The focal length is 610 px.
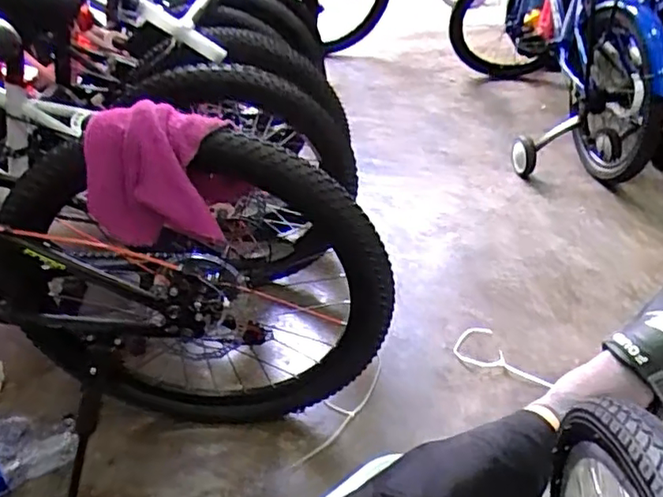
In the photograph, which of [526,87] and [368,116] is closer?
[368,116]

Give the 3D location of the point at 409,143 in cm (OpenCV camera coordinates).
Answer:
(22.8, -30.6, 177.5)

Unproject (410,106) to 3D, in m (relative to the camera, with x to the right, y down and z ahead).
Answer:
(0.255, -0.461, 1.971)

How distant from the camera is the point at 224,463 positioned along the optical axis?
942mm

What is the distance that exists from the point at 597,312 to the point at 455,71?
1.302 metres

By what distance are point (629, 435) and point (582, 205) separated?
4.302ft

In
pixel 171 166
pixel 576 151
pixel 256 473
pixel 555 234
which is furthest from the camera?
pixel 576 151

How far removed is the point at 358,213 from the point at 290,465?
44.1 cm

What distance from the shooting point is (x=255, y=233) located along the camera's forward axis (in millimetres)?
1226

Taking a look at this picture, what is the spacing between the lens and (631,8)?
61.64 inches

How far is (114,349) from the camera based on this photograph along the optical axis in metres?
0.836

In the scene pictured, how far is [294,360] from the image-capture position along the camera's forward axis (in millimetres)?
1092

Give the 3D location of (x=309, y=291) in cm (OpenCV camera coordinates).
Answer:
(-4.7, 9.3, 131.0)

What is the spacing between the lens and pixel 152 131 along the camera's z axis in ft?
2.142

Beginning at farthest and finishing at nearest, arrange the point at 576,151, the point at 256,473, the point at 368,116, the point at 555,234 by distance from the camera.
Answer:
1. the point at 368,116
2. the point at 576,151
3. the point at 555,234
4. the point at 256,473

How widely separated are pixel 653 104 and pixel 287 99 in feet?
3.386

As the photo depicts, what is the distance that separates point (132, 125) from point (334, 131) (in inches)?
16.74

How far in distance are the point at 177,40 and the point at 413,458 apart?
80.2 cm

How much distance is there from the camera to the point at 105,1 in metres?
1.456

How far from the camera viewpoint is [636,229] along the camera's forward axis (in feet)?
4.767

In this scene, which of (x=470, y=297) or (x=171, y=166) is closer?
(x=171, y=166)

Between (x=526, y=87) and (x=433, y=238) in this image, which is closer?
(x=433, y=238)

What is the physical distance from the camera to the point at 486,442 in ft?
2.032
